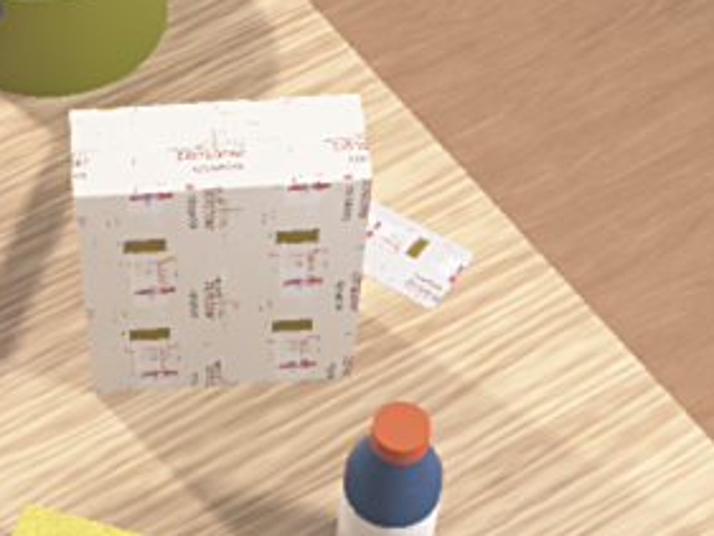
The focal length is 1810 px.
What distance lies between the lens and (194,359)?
1091 mm

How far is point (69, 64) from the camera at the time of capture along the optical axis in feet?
4.036

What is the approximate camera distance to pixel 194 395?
3.648 feet

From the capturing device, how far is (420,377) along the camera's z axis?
113.1 centimetres

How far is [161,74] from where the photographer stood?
1272 mm
